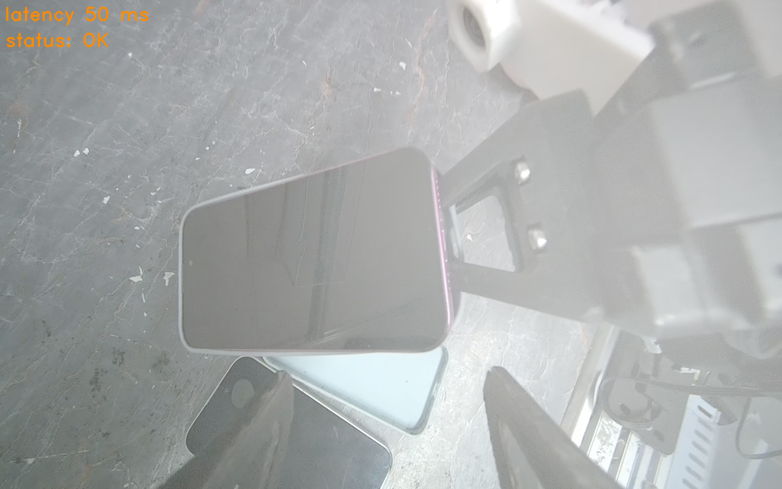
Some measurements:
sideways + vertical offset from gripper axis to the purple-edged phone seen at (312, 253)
3.4 cm to the left, 2.5 cm up
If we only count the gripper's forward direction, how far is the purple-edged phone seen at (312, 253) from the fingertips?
4.5 cm
